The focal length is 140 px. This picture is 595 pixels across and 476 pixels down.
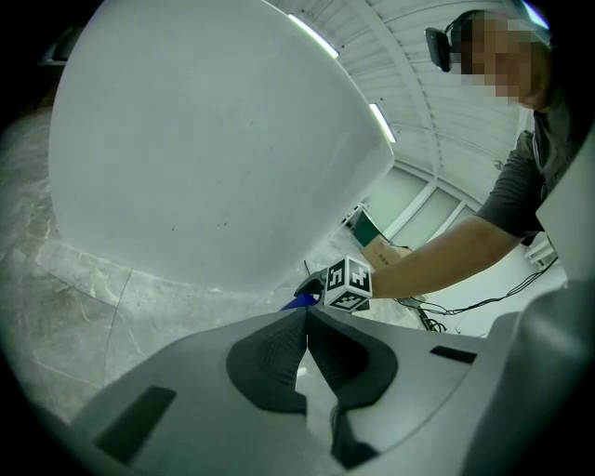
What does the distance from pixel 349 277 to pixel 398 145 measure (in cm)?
493.9

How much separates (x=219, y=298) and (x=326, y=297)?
0.950 ft

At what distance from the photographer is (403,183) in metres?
3.53

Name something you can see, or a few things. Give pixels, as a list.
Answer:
- bathtub (204, 157)

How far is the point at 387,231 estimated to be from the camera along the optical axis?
11.699ft

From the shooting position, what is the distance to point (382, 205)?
3926mm

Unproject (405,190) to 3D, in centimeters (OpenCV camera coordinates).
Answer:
(308.3, -142.5, 345.9)

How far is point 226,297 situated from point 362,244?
3.57 m

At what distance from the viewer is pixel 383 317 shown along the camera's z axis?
0.97 meters

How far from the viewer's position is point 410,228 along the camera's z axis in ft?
10.50

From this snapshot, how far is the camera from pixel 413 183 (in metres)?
3.31

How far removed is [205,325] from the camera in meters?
0.26

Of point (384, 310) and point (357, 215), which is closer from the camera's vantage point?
point (384, 310)

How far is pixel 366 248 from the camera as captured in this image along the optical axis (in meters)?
2.48

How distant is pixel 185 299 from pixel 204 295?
52 millimetres

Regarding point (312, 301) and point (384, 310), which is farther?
point (384, 310)

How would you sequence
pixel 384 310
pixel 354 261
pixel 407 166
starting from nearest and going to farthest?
pixel 354 261 < pixel 384 310 < pixel 407 166

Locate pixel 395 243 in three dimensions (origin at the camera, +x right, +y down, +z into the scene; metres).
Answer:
(2.589, 0.129, 3.429)
